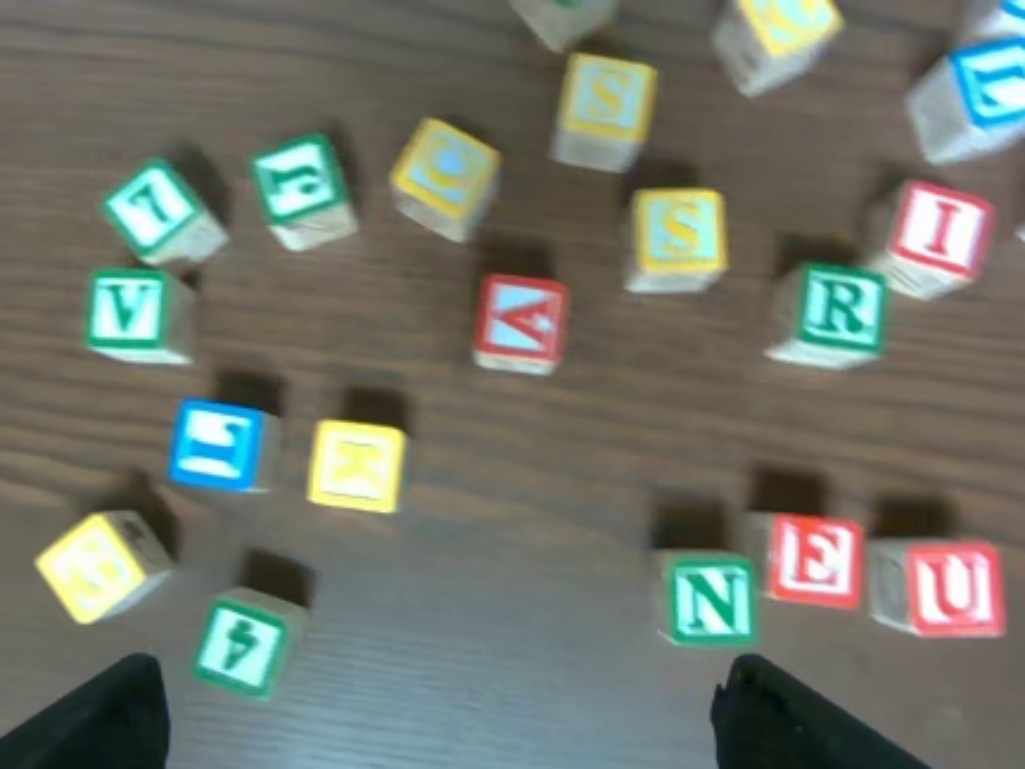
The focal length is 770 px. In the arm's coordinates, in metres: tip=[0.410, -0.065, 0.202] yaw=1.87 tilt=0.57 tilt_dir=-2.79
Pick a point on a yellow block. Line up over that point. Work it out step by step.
Yellow block: pixel (359, 449)
Where the gripper would land: (448, 574)
Error right in the image ≈ -0.033 m
Error up in the image ≈ 0.047 m
Image right, in the arm's axes = (cos(yaw), sin(yaw)) = (cos(1.87), sin(1.87)) = (-0.295, 0.956)
Image up, in the arm's axes = (-sin(yaw), cos(yaw)) = (-0.956, -0.295)
Move = error right × image right + error up × image up = -0.033 × (-0.295, 0.956) + 0.047 × (-0.956, -0.295) = (-0.035, -0.045) m
Target = tip + move = (0.410, -0.065) + (-0.035, -0.045) = (0.375, -0.110) m
Distance to move = √((-0.035)² + (-0.045)²) = 0.057 m
Lined up before the move (within 0.02 m)? 0.057 ≥ 0.02, so no
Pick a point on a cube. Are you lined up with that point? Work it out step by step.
Cube: pixel (938, 582)
Where the gripper would land: (448, 574)
Error right in the image ≈ 0.169 m
Error up in the image ≈ 0.002 m
Image right, in the arm's axes = (cos(yaw), sin(yaw)) = (cos(1.87), sin(1.87)) = (-0.295, 0.956)
Image up, in the arm's axes = (-sin(yaw), cos(yaw)) = (-0.956, -0.295)
Move = error right × image right + error up × image up = 0.169 × (-0.295, 0.956) + 0.002 × (-0.956, -0.295) = (-0.052, 0.161) m
Target = tip + move = (0.410, -0.065) + (-0.052, 0.161) = (0.358, 0.096) m
Distance to move = √((-0.052)² + 0.161²) = 0.169 m
Lined up (within 0.02 m)? 0.169 ≥ 0.02, so no
